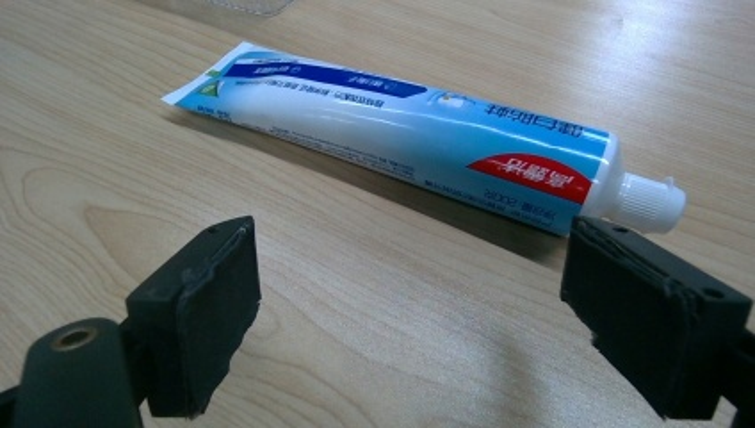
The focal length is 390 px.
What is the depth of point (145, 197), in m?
0.162
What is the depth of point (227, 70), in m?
0.195
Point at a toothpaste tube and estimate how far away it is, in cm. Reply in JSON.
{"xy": [526, 164], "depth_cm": 12.4}
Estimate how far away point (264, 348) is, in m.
0.124
